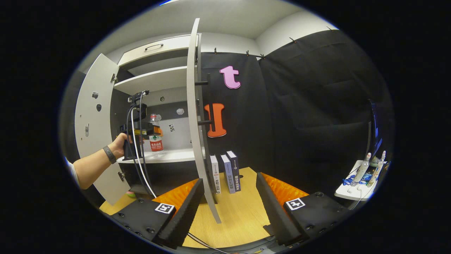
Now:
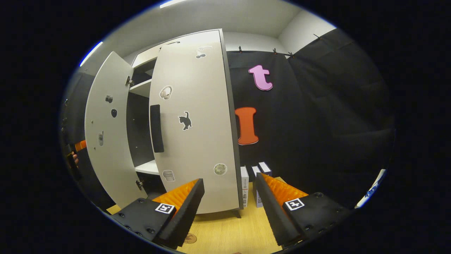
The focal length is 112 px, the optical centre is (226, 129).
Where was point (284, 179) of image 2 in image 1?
[253, 168]
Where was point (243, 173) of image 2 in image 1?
[213, 160]
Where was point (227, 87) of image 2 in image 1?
[198, 85]
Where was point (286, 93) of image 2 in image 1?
[253, 91]
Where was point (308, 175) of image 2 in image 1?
[276, 165]
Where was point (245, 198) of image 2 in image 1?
[218, 184]
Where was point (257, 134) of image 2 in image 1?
[225, 127]
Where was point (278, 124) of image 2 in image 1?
[243, 118]
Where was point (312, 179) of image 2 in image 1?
[280, 168]
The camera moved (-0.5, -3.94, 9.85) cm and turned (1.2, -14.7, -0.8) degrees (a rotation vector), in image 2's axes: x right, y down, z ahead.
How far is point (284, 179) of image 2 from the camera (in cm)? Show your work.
Match in image 1: (253, 168)
Lens distortion: too large to triangulate
Depth ≈ 83.7 cm
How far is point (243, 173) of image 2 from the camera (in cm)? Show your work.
Match in image 1: (213, 160)
Lens distortion: too large to triangulate
Depth ≈ 57.6 cm
